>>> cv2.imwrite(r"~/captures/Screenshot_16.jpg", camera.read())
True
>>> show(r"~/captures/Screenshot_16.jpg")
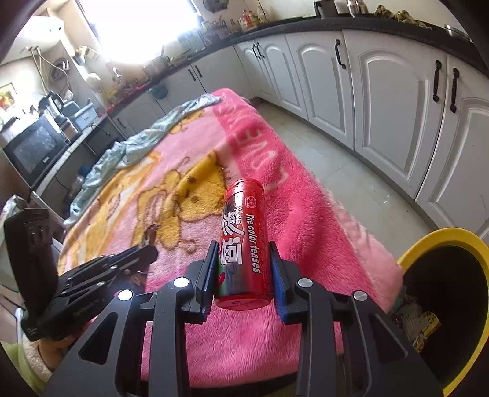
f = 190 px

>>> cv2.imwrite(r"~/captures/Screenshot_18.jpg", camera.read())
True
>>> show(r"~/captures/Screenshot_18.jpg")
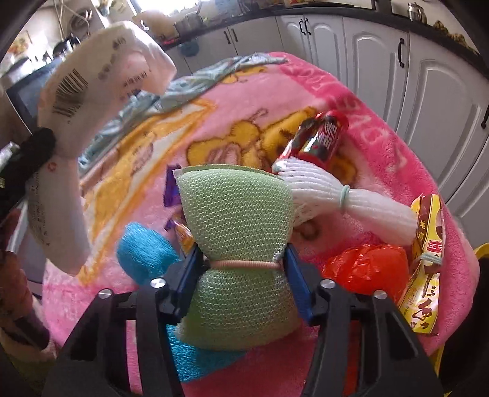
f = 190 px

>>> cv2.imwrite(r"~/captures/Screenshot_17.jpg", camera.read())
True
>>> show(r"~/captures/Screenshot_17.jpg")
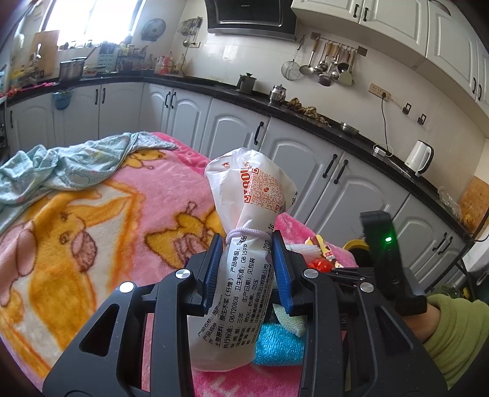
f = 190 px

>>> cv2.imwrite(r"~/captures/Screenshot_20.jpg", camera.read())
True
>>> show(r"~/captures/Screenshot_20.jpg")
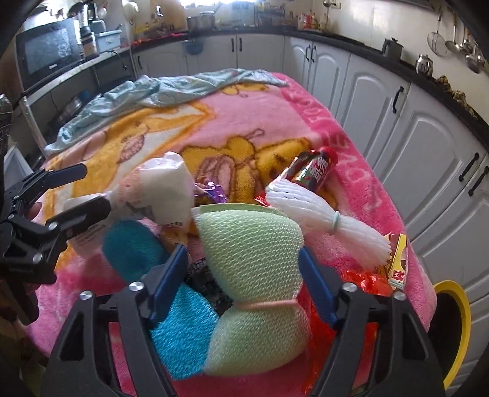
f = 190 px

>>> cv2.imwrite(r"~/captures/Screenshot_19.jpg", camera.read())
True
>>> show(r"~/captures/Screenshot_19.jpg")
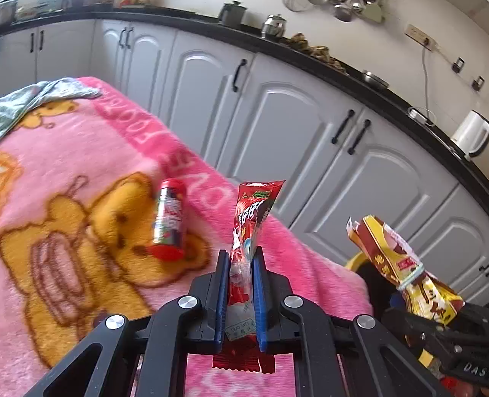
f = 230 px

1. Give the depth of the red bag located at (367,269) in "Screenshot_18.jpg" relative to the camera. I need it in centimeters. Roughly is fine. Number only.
8
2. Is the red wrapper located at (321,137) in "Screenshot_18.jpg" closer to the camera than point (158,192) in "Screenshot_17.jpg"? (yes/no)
yes
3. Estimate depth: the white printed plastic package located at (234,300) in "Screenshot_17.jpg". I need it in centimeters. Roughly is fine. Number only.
9
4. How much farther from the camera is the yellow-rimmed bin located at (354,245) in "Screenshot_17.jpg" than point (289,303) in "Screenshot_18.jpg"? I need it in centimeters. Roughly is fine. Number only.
41
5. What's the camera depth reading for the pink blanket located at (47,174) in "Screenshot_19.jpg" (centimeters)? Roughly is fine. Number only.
22
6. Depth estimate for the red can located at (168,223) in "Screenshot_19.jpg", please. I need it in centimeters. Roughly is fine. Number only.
21
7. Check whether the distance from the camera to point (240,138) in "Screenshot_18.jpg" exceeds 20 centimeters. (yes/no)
yes
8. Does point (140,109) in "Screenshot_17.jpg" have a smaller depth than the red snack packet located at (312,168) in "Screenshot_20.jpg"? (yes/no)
no
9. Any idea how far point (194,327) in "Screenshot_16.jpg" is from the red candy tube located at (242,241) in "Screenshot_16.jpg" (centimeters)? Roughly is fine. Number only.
14
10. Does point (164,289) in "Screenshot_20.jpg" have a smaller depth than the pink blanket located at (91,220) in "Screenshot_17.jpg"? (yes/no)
yes
